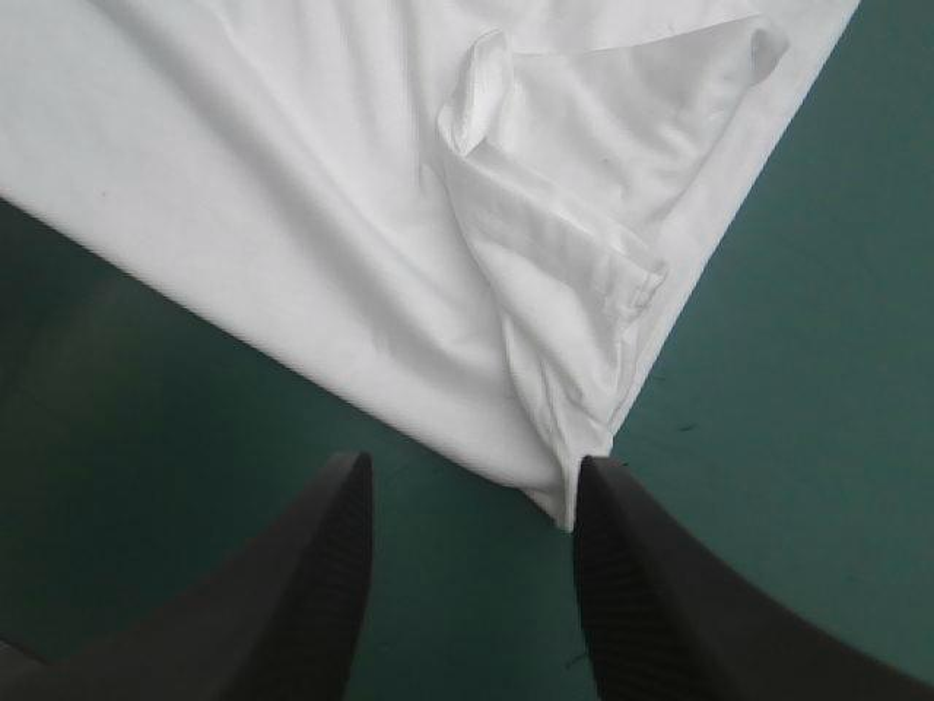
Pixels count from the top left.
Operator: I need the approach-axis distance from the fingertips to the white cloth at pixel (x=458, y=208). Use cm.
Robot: About 20.4 cm.
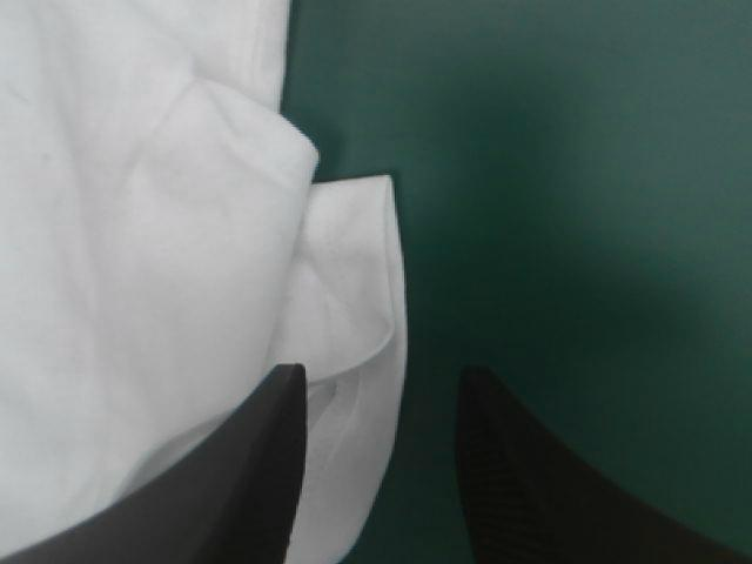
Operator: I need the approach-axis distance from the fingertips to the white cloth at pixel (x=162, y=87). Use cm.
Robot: About 4.3 cm.
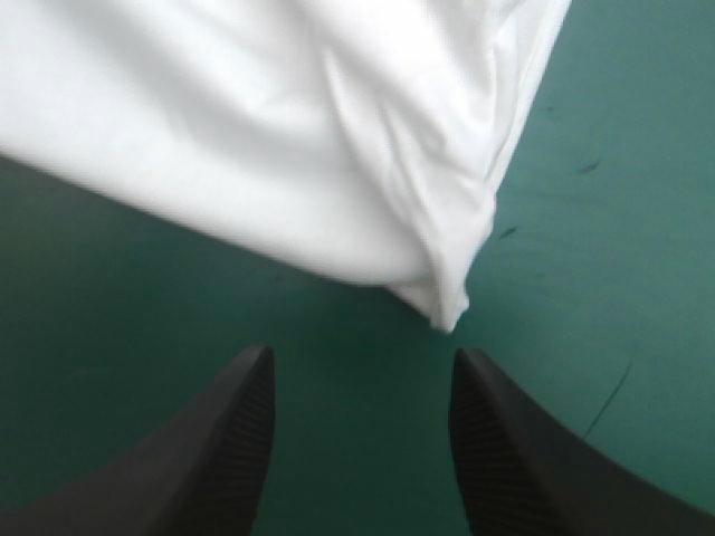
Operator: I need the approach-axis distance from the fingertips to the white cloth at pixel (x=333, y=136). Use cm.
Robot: About 7.2 cm.
